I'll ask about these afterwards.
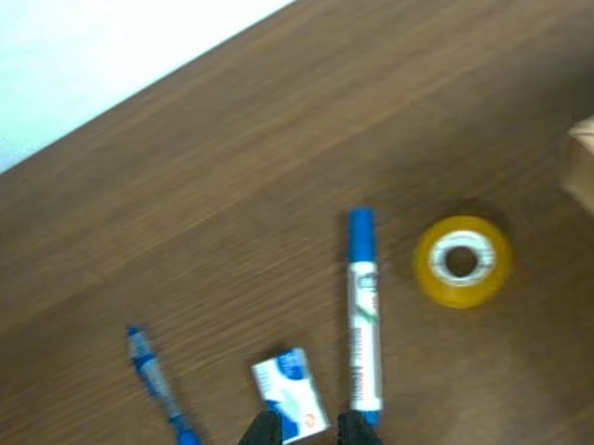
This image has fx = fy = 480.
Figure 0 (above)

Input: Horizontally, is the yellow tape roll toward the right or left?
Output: right
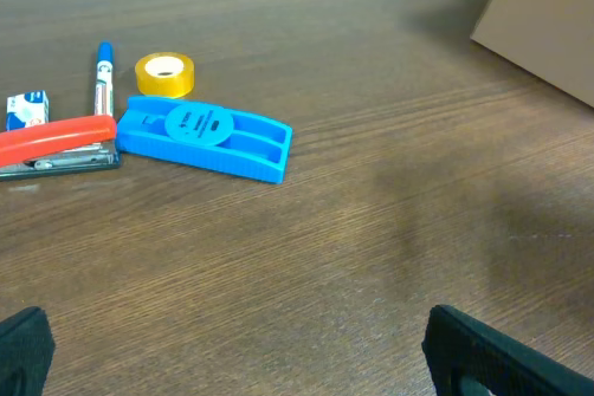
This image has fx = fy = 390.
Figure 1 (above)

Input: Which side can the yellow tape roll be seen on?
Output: left
